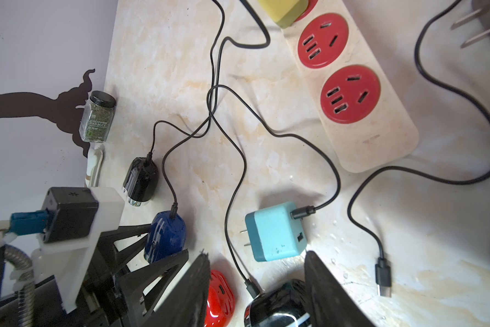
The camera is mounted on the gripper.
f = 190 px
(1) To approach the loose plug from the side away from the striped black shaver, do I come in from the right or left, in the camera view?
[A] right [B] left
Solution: [A] right
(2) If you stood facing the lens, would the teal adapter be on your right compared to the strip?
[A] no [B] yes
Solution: [B] yes
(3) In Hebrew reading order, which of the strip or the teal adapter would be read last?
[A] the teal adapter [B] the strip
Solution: [A] the teal adapter
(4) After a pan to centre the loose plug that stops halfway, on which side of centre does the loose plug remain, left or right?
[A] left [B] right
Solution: [B] right
